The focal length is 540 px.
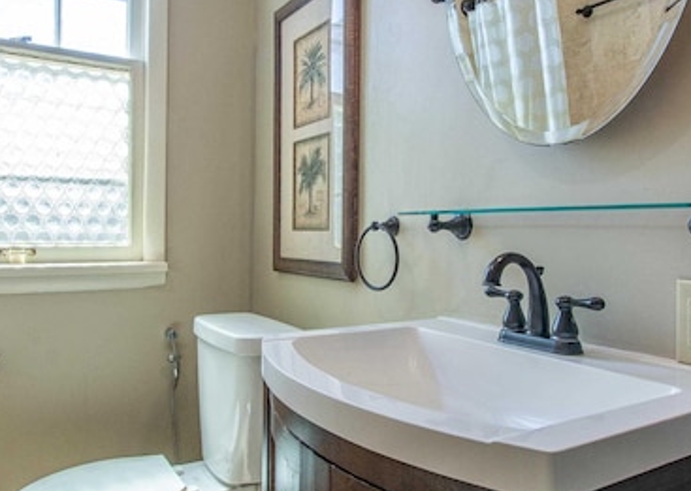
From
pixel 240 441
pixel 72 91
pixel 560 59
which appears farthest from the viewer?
pixel 72 91

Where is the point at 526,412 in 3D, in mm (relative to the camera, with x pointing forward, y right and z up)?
(870, 278, -261)

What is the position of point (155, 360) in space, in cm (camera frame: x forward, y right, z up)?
(184, -66, -40)

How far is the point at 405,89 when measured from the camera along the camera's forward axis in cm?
132

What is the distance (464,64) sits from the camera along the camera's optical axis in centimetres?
113

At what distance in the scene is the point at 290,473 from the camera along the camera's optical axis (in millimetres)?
798

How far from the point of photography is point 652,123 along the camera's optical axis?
0.86 meters

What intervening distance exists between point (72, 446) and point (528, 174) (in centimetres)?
160

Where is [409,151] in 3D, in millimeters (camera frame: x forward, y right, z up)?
(1308, 148, 225)

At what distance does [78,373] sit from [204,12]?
4.38 feet

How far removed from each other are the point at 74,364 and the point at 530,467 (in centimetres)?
161

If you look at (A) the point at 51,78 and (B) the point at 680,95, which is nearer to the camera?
(B) the point at 680,95

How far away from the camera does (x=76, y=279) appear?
168cm

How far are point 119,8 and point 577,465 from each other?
6.42 feet

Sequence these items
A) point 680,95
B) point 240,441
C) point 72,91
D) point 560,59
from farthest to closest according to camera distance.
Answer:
point 72,91 > point 240,441 > point 560,59 > point 680,95

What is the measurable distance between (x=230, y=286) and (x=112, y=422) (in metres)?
0.61

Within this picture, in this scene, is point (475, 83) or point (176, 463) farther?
point (176, 463)

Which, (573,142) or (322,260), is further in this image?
(322,260)

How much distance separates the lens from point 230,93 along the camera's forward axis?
199 cm

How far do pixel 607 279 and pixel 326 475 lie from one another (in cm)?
55

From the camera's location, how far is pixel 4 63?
1622 mm

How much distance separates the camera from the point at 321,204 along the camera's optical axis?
1598mm

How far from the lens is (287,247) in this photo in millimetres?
1763
